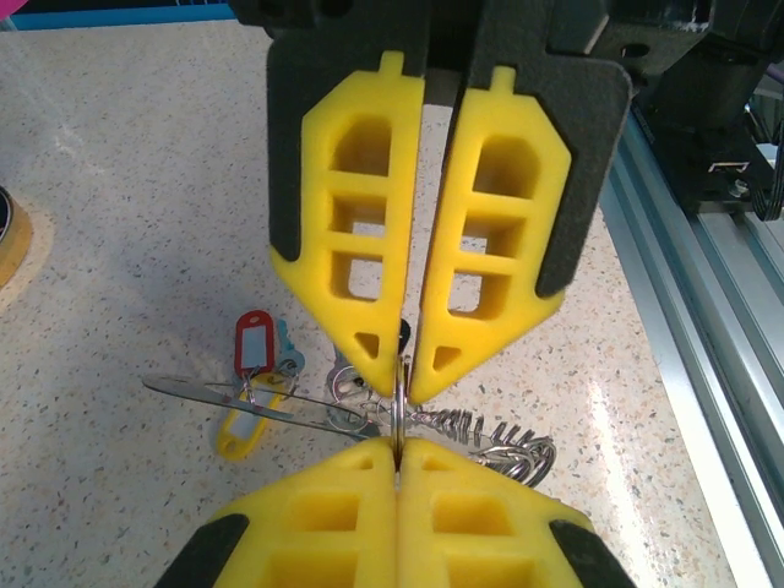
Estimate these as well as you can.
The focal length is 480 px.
What about the keys at x=254, y=343, within 13 centimetres of the jaw tips? Return a boolean. False
